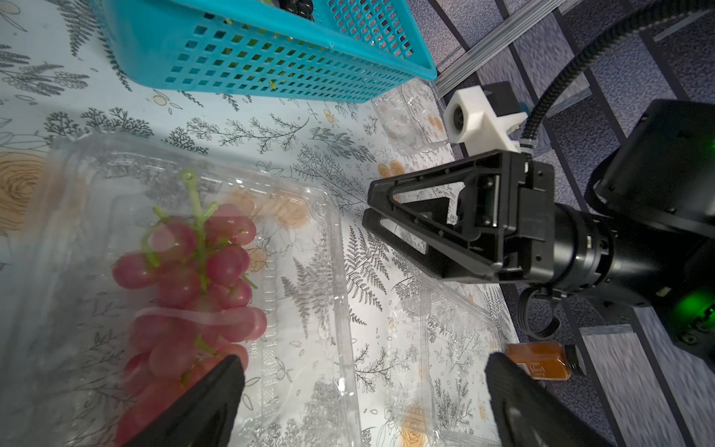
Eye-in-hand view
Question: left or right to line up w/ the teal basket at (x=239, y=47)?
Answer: Should be left.

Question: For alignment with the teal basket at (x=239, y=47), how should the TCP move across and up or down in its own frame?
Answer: Shift 3.1 inches left and 4.3 inches up.

